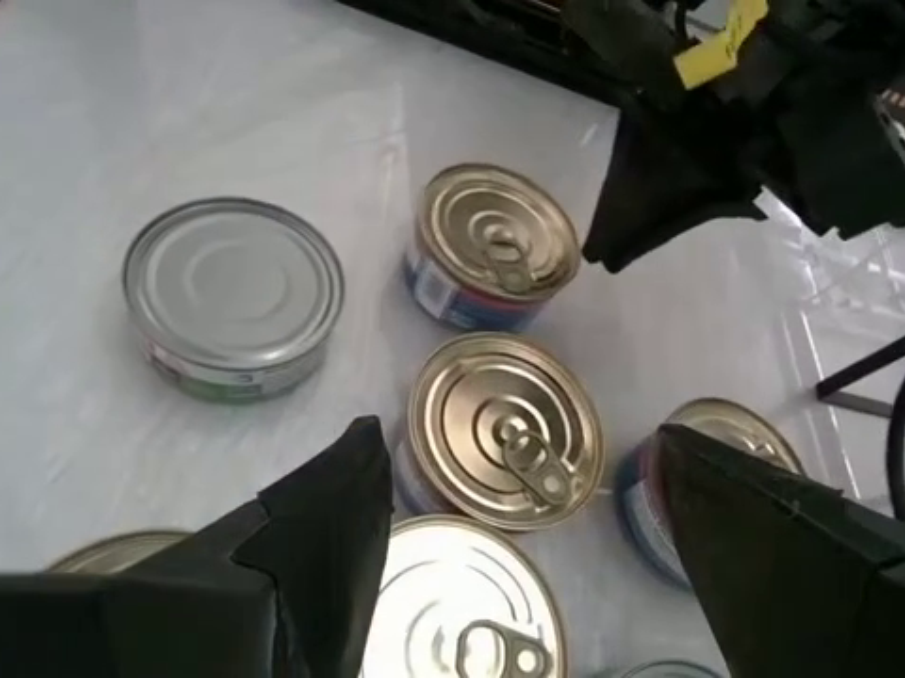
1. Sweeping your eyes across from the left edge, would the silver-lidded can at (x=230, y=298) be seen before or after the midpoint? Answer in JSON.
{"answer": "before"}
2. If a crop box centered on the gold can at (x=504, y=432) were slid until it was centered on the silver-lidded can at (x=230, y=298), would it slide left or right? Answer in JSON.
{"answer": "left"}
